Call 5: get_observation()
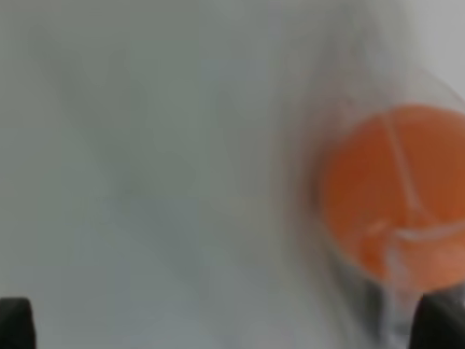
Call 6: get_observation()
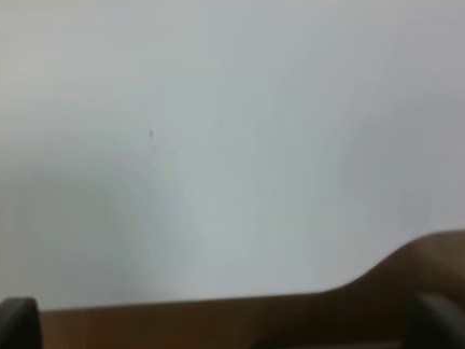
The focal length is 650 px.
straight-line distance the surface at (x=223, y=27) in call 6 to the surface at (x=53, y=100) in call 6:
8.6 centimeters
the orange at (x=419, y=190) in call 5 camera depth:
23.4 centimeters
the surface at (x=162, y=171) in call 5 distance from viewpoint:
18.8 centimeters
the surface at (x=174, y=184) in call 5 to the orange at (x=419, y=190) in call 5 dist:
9.3 centimeters
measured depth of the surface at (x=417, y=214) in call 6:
30.5 centimeters
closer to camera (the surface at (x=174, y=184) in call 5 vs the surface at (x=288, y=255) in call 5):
The surface at (x=174, y=184) in call 5
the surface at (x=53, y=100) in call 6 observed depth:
29.9 centimeters
